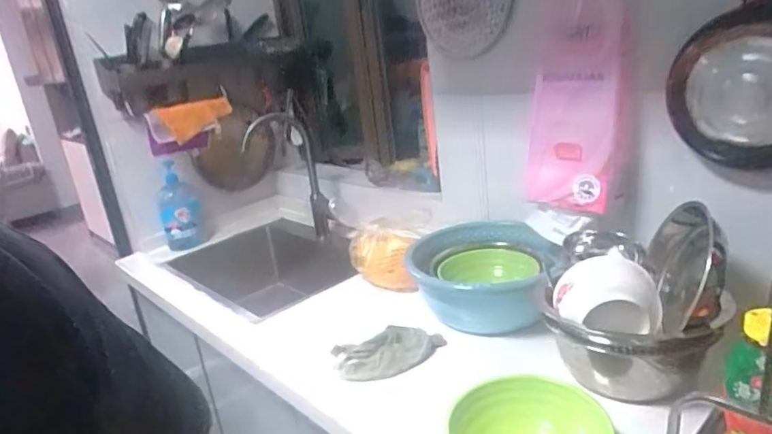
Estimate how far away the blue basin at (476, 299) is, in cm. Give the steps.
Endpoints: (406, 267), (565, 267)
Actual size ≈ 31.6 cm
Size in the image = 565 − 406 = 159 px
Focal length ≈ 540 px
Distance from the camera = focal length × actual size / size in the image = 540 × 31.6 / 159 = 107.3 cm
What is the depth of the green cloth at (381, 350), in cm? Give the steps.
Endpoints: (338, 374), (442, 336)
Actual size ≈ 20.0 cm
Size in the image = √((442 − 338)² + (374 − 336)²) = 111 px
Distance from the camera = focal length × actual size / size in the image = 540 × 20.0 / 111 = 97.3 cm
